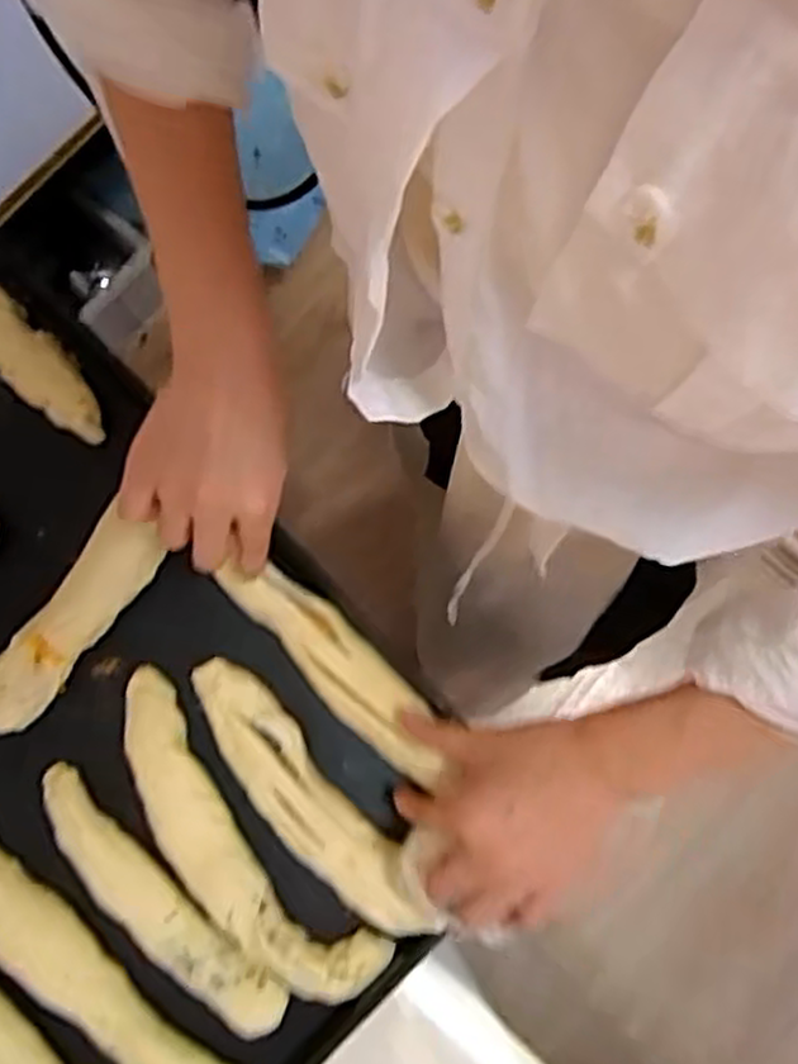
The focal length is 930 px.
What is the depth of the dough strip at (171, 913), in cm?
53.5
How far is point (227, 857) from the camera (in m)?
0.532
